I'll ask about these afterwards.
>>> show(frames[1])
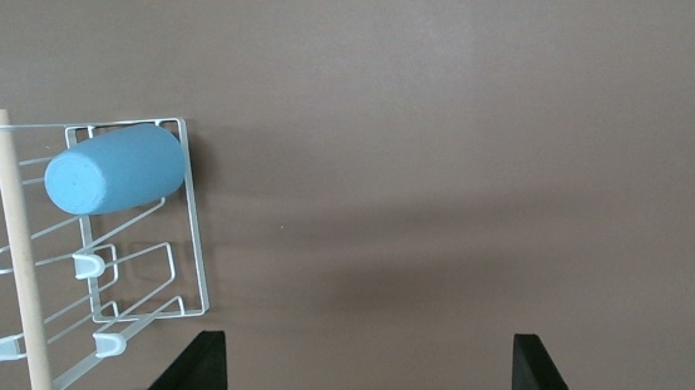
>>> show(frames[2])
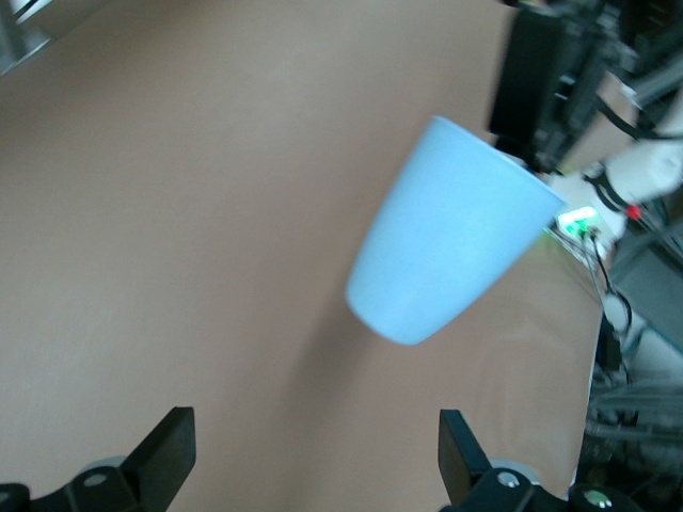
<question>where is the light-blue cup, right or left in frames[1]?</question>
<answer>left</answer>
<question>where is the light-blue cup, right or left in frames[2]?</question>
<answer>right</answer>
